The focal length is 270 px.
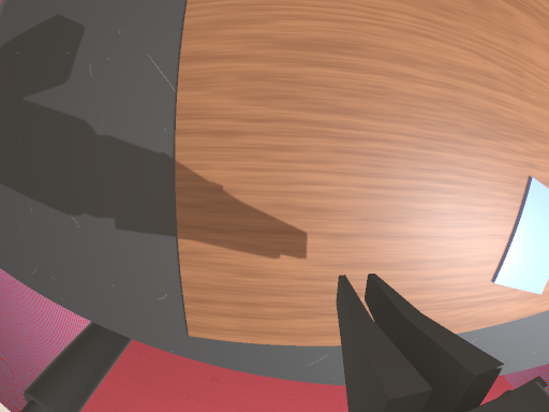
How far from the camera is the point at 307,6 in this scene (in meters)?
0.12

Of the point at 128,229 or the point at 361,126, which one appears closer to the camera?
the point at 361,126

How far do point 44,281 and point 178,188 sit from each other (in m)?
0.17

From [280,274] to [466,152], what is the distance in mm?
140

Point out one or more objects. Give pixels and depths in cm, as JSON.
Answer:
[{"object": "tile", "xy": [529, 244], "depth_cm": 14.4}]

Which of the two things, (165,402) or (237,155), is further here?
(165,402)

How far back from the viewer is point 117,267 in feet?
0.54

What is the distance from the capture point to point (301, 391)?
1.767ft

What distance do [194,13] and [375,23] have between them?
10.7 cm

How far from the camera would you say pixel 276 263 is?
0.511 feet

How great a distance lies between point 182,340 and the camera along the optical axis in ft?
0.57

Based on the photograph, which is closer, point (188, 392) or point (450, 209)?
point (450, 209)

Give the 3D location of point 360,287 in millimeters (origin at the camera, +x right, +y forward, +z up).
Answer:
(54, 157, -51)

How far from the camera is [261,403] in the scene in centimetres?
48.1

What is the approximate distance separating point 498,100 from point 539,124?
53 mm

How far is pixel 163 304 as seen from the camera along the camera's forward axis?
0.552 ft

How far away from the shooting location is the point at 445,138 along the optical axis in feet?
0.45

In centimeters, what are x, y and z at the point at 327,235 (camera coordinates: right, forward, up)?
(3.0, 15.1, -1.7)
